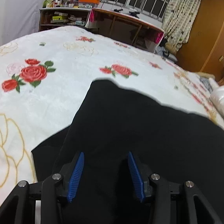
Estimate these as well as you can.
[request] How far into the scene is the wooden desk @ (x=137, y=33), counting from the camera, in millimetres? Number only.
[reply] 1302
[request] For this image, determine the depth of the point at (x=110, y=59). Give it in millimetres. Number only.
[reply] 533
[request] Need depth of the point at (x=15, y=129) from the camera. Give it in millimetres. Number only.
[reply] 158
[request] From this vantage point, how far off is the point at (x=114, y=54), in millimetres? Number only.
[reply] 609
